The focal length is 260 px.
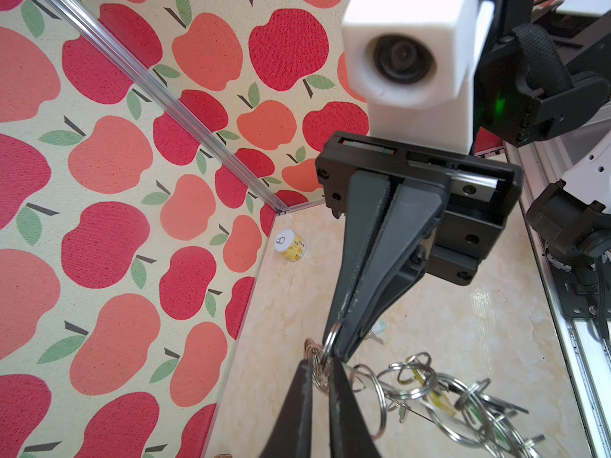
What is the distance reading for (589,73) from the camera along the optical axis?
160mm

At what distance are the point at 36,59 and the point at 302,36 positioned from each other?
541mm

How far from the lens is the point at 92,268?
570 millimetres

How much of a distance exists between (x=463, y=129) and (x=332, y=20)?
499 millimetres

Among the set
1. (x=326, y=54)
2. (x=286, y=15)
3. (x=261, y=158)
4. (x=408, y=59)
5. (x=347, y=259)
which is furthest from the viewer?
(x=261, y=158)

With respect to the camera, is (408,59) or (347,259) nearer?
(408,59)

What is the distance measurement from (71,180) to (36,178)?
0.051 meters

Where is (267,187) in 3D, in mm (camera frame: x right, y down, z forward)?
(-137, -145, 960)

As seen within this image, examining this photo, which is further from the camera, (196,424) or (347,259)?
(196,424)

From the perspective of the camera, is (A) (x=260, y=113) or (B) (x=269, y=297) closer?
(A) (x=260, y=113)

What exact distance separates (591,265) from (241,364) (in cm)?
74.8

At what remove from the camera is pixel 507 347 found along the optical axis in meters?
0.390

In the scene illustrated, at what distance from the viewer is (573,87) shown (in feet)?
0.503

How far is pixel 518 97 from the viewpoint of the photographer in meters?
0.160

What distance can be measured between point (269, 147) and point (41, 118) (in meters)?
0.491

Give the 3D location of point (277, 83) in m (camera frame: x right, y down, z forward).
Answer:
(-0.066, -0.330, 0.619)

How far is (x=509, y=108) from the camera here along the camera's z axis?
0.548 feet

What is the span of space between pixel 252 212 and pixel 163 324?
0.422 m

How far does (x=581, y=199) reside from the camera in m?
0.298

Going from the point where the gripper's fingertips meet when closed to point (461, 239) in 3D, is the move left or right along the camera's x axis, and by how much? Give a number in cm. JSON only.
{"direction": "right", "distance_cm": 8.2}

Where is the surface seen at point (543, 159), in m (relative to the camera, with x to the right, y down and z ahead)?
(0.483, -0.133, 0.492)

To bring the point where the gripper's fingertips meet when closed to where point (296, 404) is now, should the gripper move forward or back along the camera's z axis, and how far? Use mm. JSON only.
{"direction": "back", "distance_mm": 23}

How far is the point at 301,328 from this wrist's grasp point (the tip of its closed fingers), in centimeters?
58.1

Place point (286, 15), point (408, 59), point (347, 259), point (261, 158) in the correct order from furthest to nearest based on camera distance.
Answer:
1. point (261, 158)
2. point (286, 15)
3. point (347, 259)
4. point (408, 59)

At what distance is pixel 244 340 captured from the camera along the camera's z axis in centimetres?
74.5

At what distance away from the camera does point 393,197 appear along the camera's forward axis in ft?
0.417

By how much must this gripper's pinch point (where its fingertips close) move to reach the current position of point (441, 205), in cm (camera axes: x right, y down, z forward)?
(5.6, -5.9, 1.6)
